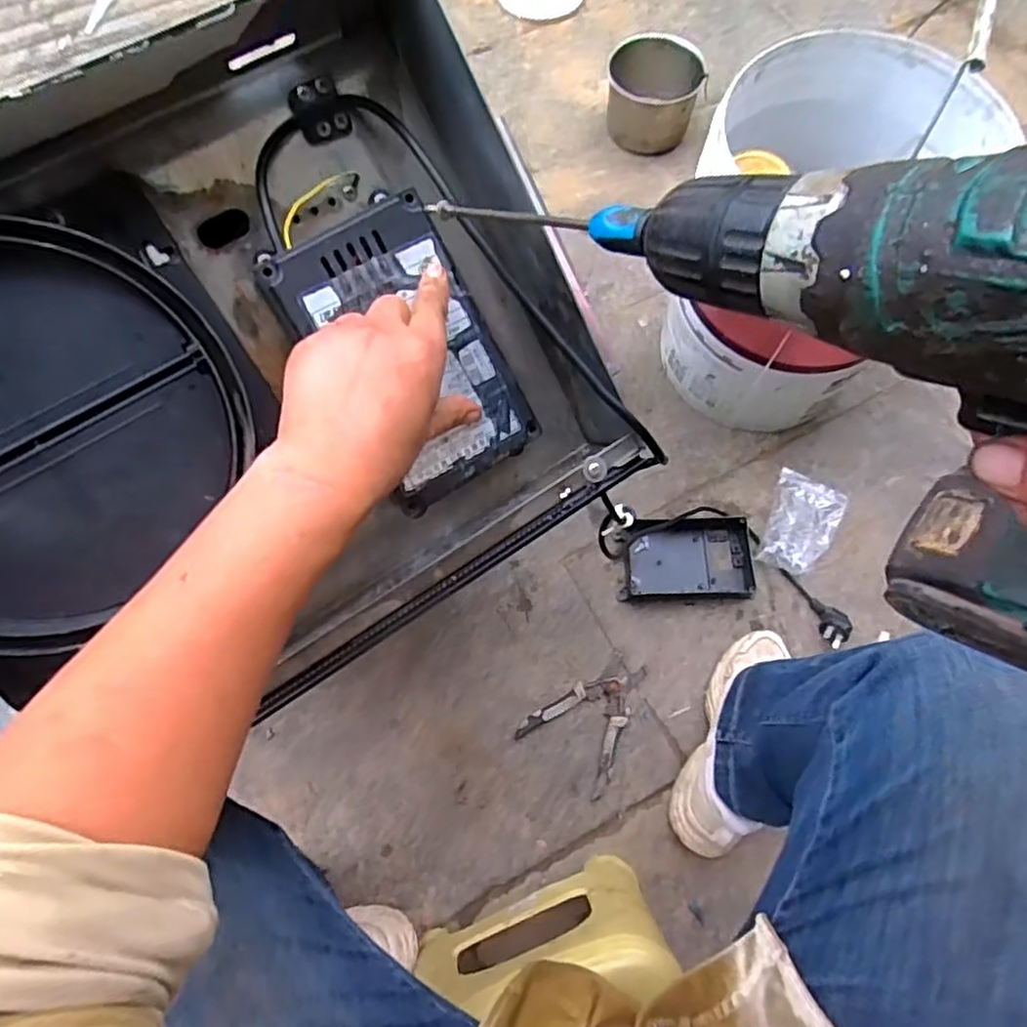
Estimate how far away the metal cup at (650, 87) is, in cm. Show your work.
Edge pixels: (654, 32), (654, 156)
True size across the view ~ 21.0 cm
Size in pixels = 156 - 32 = 124 px
Focal length ~ 690 px
Depth = focal length * true size / size in pixels = 690 * 21.0 / 124 = 116.9 cm
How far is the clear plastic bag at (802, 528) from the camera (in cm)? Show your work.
Edge pixels: (818, 482), (778, 569)
True size across the view ~ 12.8 cm
Size in pixels = sqrt((818 - 778)**2 + (569 - 482)**2) = 96 px
Depth = focal length * true size / size in pixels = 690 * 12.8 / 96 = 92.0 cm
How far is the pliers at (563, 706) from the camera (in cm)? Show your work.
Edge pixels: (514, 740), (645, 668)
True size across the view ~ 18.0 cm
Size in pixels = sqrt((645 - 514)**2 + (740 - 668)**2) = 149 px
Depth = focal length * true size / size in pixels = 690 * 18.0 / 149 = 83.4 cm
